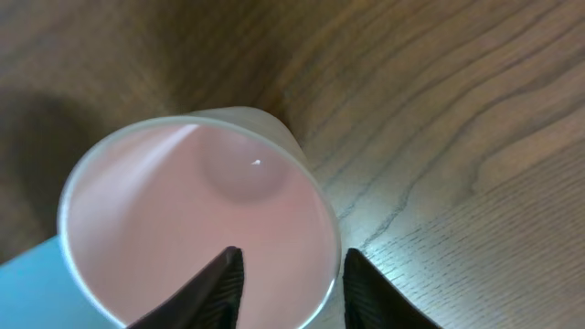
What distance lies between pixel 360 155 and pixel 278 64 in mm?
64

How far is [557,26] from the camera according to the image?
5.43 inches

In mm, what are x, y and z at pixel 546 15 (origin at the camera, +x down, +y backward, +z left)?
(-69, -137, -119)

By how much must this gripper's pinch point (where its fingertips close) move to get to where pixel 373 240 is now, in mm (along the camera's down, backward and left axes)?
(12, -82, -50)

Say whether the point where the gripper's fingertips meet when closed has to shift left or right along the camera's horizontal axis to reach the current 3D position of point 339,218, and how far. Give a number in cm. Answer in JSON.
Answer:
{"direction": "right", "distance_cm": 2.9}

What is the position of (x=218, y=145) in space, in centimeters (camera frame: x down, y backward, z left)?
(-0.9, -14.6, 3.5)

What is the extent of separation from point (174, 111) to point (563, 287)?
0.258 m

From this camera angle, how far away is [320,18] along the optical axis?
0.138 meters

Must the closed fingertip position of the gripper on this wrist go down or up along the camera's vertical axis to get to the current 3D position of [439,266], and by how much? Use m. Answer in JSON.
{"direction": "down", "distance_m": 0.029}

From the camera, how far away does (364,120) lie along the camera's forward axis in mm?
153

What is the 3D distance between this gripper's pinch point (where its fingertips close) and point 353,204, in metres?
0.084

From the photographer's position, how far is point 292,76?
0.481 ft

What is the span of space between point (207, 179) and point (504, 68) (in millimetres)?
156

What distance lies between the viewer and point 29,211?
17.2cm

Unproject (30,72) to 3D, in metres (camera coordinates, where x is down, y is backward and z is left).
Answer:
(-0.045, -0.147, 0.129)

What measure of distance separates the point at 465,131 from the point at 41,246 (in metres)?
0.253

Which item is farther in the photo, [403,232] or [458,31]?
[403,232]

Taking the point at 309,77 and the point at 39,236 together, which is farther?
the point at 39,236

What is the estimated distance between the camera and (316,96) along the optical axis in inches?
5.89

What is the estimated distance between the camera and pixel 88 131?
0.156 metres

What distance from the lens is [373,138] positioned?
0.513 feet

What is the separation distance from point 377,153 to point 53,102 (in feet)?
0.563

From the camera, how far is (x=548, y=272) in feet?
0.602

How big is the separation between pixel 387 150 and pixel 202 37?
0.109m

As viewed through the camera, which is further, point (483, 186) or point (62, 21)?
point (483, 186)
